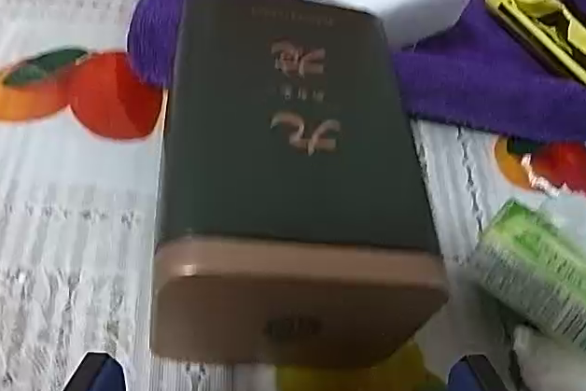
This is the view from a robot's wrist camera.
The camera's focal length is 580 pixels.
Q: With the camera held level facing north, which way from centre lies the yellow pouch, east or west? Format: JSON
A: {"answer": "east"}
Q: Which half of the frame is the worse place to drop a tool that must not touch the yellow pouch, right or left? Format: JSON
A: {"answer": "right"}
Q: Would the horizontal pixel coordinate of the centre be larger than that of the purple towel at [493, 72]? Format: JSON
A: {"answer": "no"}
